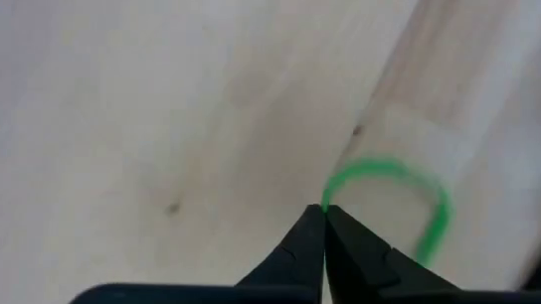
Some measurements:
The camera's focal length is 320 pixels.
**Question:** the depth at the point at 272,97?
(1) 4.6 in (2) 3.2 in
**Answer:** (1)

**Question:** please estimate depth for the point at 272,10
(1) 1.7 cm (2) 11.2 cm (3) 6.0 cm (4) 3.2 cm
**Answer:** (2)

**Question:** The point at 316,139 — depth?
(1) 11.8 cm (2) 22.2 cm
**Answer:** (1)

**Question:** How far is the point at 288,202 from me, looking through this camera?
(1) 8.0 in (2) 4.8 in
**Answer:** (2)

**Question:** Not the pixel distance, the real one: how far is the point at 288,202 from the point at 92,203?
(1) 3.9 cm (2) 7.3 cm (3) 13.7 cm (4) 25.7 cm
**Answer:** (2)

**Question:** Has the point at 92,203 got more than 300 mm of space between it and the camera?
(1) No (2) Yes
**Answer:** (1)

